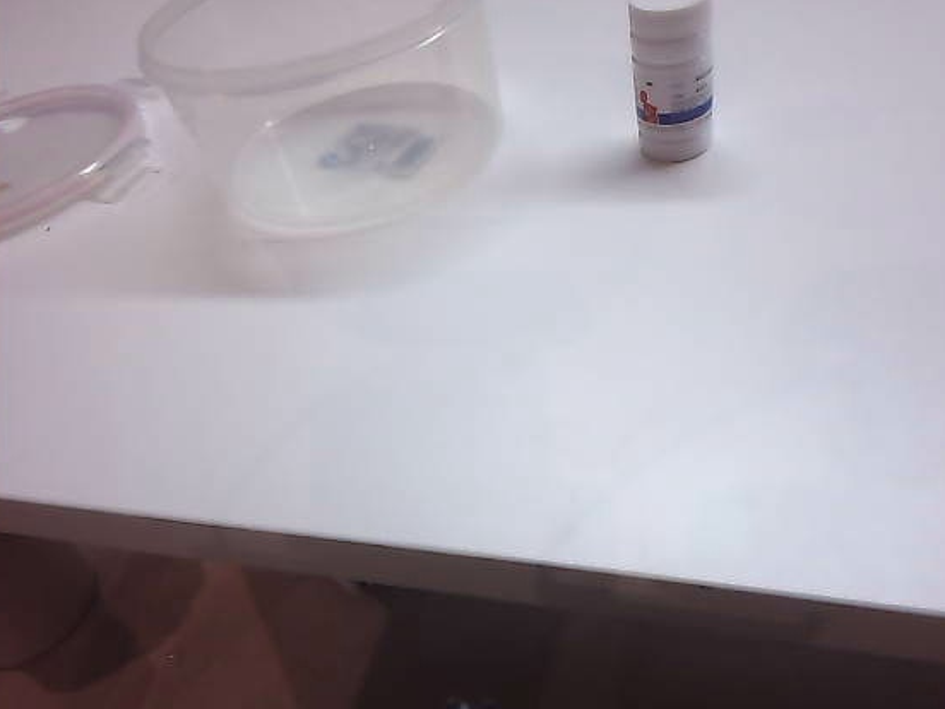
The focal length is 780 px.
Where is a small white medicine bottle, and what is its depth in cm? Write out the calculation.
Pixel: (671, 81)
Edges: (634, 80), (712, 77)
Size in pixels = √((712 - 634)² + (80 - 77)²) = 78 px
True size ≈ 3.2 cm
Distance from the camera = focal length × true size / size in pixels = 780 × 3.2 / 78 = 32.0 cm
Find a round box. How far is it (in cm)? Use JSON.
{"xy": [331, 127], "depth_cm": 31.6}
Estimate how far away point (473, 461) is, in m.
0.244
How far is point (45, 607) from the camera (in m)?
1.065
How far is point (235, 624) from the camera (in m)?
1.077
